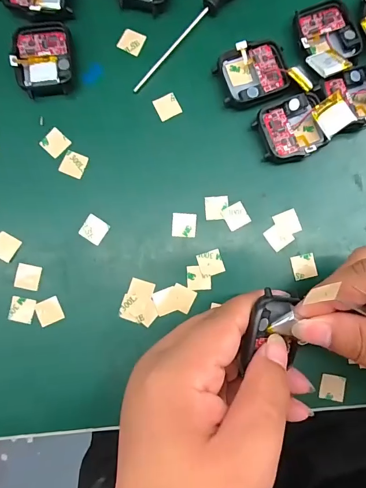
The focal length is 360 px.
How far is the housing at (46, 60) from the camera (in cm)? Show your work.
Opposite edges: (42, 23), (42, 96)
True size ≈ 4.8 cm
Size in pixels = 96 − 23 = 73 px
Depth = focal length × true size / size in pixels = 360 × 4.8 / 73 = 23.7 cm
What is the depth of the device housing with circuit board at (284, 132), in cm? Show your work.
Opposite edges: (251, 126), (318, 100)
True size ≈ 4.6 cm
Size in pixels = √((318 − 251)² + (126 − 100)²) = 72 px
Depth = focal length × true size / size in pixels = 360 × 4.6 / 72 = 23.0 cm
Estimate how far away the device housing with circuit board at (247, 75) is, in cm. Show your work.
Opposite edges: (213, 74), (280, 49)
True size ≈ 4.7 cm
Size in pixels = √((280 − 213)² + (74 − 49)²) = 72 px
Depth = focal length × true size / size in pixels = 360 × 4.7 / 72 = 23.5 cm
